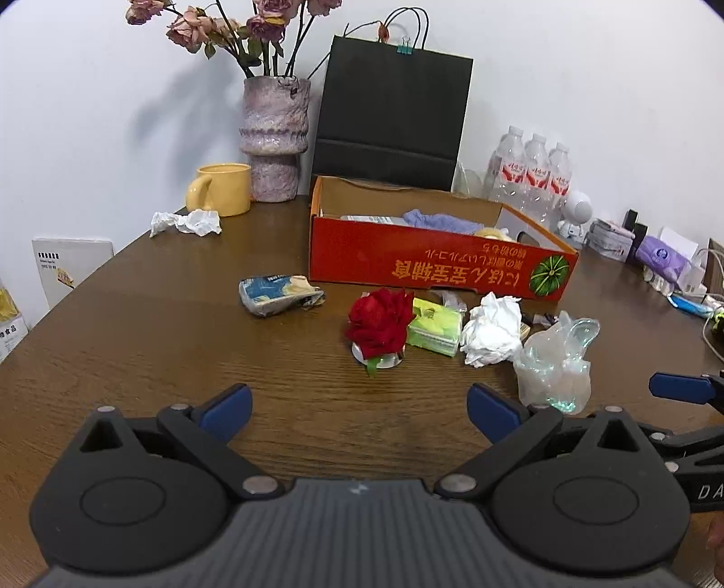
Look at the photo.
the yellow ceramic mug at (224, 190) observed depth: 48.7 cm
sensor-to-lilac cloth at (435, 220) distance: 49.4 cm
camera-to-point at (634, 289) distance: 51.4 cm
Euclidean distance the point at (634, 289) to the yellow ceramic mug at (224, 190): 78.1 cm
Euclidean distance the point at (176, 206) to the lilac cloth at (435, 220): 60.6 cm
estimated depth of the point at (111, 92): 54.1 cm
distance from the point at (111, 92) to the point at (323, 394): 88.9 cm
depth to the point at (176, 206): 70.8 cm
